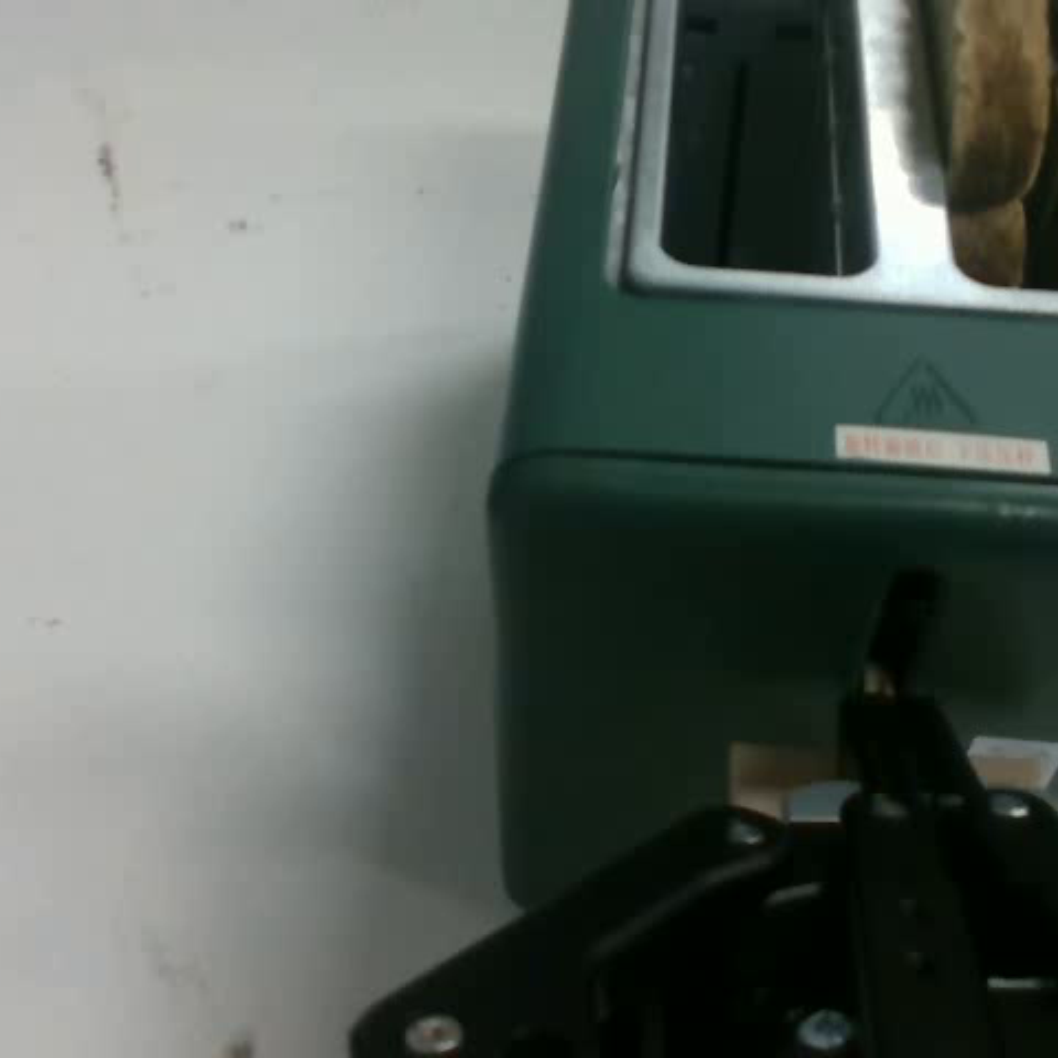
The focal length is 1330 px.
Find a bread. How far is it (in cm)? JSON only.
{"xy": [988, 111], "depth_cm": 23.0}
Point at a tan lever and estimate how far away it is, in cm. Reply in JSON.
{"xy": [1021, 763], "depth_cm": 23.1}
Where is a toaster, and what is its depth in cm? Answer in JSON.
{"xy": [693, 571], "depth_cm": 19.3}
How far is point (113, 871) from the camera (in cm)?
31.7
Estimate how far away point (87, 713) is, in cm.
34.2
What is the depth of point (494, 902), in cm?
31.6
